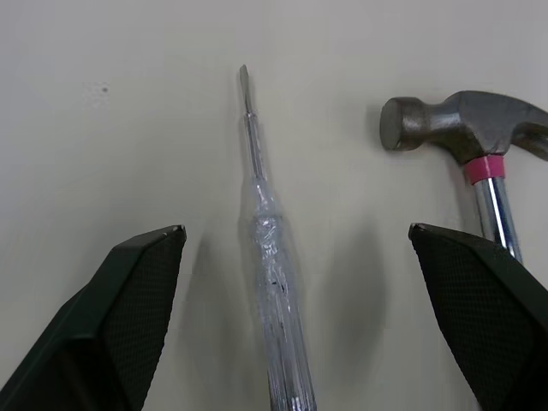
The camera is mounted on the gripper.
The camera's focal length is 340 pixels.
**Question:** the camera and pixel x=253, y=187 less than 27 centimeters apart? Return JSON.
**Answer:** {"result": true}

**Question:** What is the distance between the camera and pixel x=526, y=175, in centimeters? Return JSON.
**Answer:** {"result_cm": 14.0}

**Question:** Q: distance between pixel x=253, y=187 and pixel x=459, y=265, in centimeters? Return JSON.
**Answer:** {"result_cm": 7.4}

